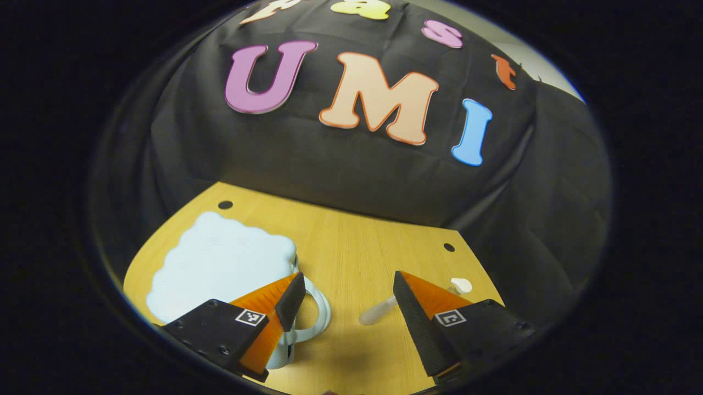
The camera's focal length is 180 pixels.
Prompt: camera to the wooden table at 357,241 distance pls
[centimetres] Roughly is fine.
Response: 57 centimetres

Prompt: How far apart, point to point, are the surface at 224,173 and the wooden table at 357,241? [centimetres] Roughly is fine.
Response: 63 centimetres

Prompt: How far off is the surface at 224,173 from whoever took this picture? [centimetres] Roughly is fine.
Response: 60 centimetres

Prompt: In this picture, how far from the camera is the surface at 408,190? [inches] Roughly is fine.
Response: 25 inches

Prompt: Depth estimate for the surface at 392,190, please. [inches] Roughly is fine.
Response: 25 inches

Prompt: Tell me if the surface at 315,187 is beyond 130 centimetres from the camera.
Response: No

